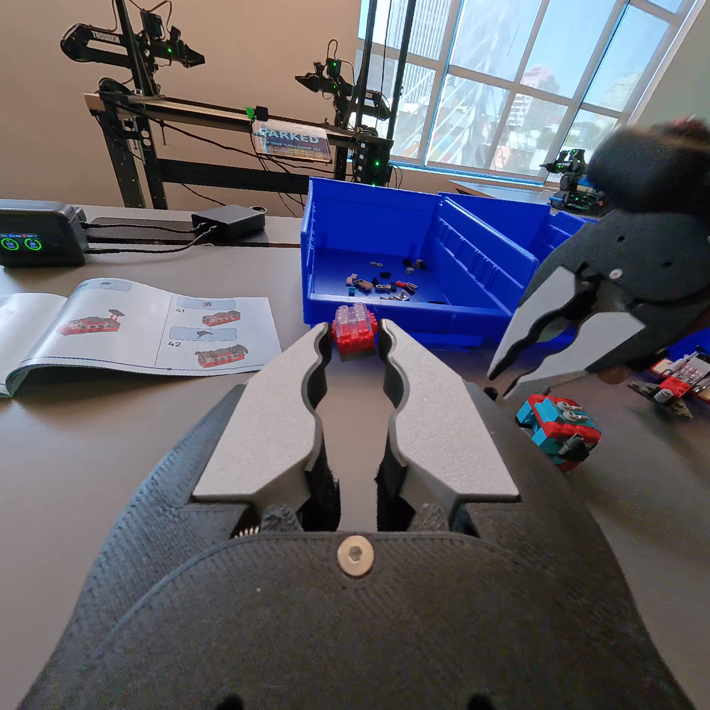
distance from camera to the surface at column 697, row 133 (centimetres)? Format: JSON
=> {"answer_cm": 11.1}
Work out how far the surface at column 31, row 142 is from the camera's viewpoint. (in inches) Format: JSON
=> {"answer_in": 71.4}
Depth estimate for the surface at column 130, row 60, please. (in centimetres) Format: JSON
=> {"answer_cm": 106.2}
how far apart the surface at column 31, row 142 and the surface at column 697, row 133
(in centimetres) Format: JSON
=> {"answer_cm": 296.1}
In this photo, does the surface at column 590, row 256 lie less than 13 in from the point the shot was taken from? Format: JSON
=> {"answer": true}
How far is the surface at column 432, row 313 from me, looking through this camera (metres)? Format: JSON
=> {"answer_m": 0.277}
